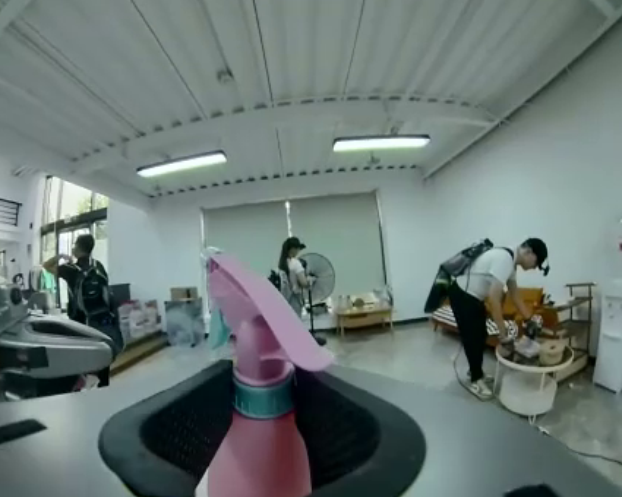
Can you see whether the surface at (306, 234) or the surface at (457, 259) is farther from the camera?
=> My answer is the surface at (306, 234).
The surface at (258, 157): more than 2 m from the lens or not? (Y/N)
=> Y
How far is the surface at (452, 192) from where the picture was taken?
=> The camera is 3.45 m from the surface at (452, 192).
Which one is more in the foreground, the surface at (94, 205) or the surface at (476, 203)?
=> The surface at (476, 203) is closer to the camera.
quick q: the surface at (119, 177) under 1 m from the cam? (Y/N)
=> N
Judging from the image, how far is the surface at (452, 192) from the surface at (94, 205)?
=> approx 7.69 m
